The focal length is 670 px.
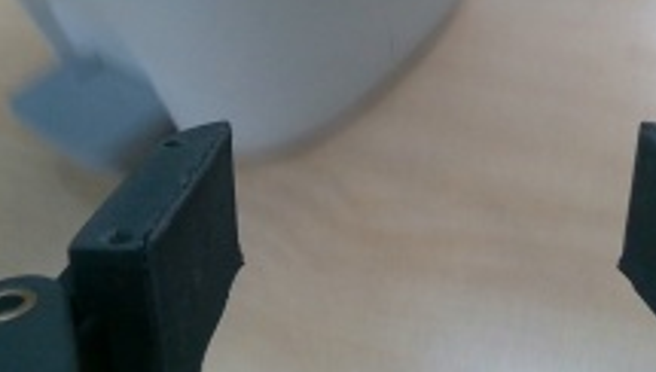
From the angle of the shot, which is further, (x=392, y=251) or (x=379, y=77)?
(x=379, y=77)

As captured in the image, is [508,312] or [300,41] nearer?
[508,312]

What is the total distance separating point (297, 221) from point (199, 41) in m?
0.070

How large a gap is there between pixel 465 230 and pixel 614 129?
69 mm

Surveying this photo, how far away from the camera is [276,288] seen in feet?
0.724

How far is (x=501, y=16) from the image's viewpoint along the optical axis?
0.287 m

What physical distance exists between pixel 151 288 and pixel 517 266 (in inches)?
6.16

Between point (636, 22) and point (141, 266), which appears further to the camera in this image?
point (636, 22)

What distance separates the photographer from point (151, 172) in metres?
0.089

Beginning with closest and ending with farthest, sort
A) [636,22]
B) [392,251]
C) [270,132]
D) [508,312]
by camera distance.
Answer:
1. [508,312]
2. [392,251]
3. [270,132]
4. [636,22]

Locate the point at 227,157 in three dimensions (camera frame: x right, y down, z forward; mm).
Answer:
(-15, -5, 102)

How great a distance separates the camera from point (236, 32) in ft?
0.700

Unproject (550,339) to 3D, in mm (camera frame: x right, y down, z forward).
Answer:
(64, 44, 189)

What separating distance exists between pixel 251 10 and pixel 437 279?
0.104 metres

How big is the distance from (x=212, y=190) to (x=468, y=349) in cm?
12.4

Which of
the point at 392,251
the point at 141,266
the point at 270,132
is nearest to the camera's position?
the point at 141,266

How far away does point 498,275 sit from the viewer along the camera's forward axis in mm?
206

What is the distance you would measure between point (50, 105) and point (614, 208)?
0.210 meters

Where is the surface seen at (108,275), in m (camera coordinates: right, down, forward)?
(-0.023, 0.009, 0.071)

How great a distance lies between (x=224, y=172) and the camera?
0.099 metres

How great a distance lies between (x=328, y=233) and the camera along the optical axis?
23.1 centimetres

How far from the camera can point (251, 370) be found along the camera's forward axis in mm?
204

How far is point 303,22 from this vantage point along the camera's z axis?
0.223 metres
